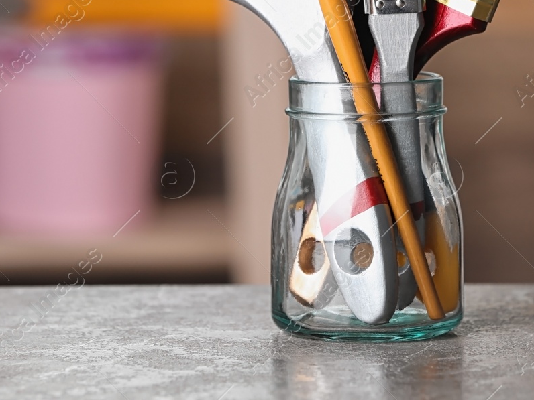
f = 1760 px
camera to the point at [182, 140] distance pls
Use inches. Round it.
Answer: 54in
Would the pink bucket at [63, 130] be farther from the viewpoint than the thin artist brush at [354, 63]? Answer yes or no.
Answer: yes
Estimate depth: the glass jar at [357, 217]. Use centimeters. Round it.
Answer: 62cm
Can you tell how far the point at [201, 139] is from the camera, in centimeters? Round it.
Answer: 137cm
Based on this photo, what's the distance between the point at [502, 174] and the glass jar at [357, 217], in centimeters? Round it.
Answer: 77cm
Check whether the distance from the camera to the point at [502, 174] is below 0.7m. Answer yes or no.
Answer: no
